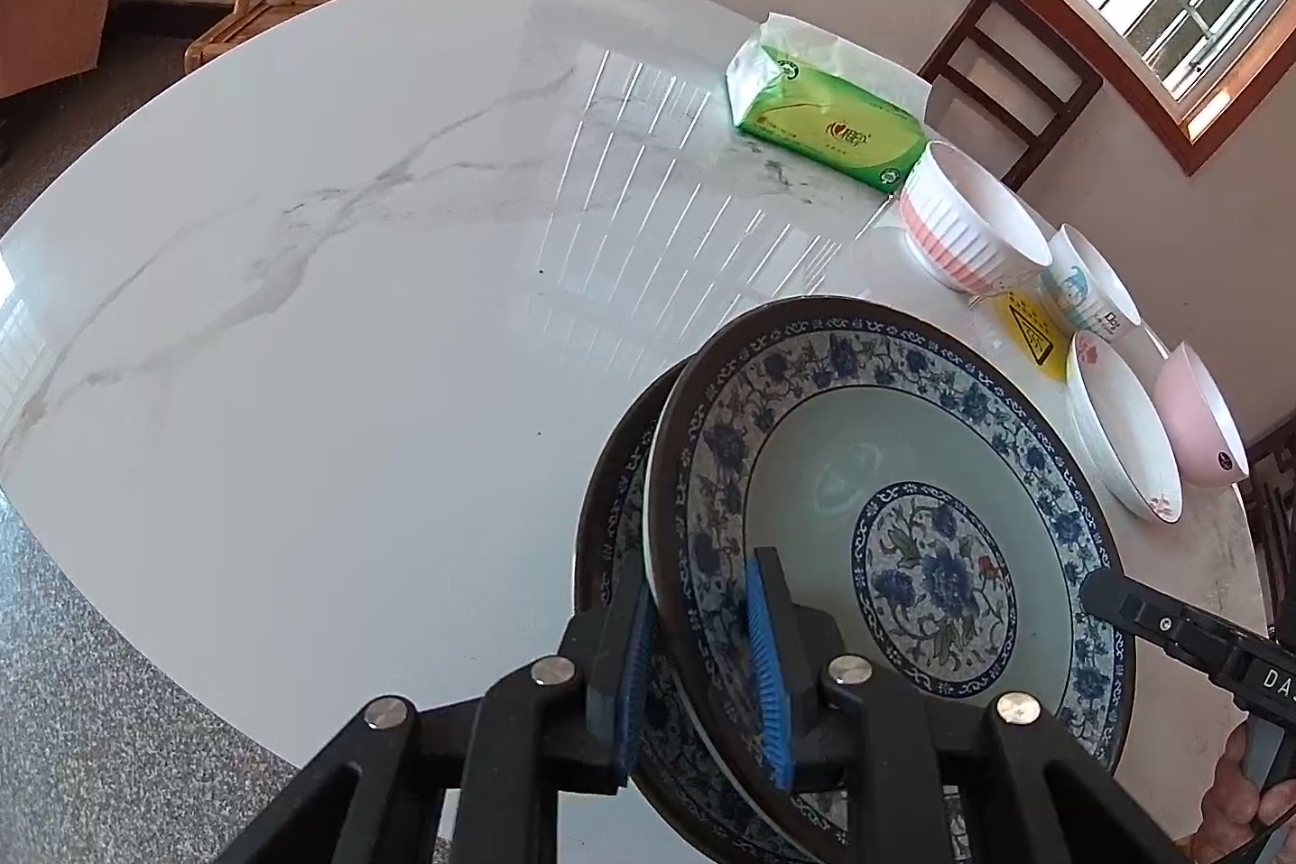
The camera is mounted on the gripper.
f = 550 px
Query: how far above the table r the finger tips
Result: 3.7 cm
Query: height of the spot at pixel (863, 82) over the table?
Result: 6.5 cm
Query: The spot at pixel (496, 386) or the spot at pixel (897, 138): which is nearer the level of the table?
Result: The spot at pixel (496, 386)
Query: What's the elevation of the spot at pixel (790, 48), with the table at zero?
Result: 6.2 cm
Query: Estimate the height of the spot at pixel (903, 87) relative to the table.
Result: 7.4 cm
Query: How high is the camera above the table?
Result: 15.6 cm
